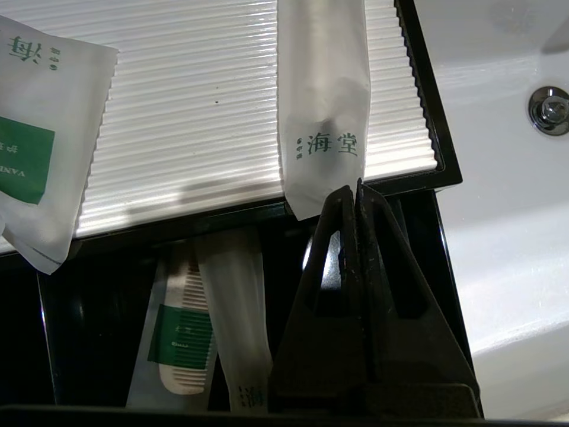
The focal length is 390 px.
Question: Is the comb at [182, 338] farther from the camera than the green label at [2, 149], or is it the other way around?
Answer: Looks like the comb.

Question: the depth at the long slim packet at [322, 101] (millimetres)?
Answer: Close to 147mm.

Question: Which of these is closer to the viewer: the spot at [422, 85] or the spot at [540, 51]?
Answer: The spot at [422, 85] is nearer.

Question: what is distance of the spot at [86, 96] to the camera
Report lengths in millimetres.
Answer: Looks like 155mm.

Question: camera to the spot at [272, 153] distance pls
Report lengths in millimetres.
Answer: 162mm.

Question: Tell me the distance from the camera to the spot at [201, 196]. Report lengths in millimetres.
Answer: It's roughly 158mm from the lens.

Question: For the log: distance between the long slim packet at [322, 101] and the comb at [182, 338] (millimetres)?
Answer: 131mm

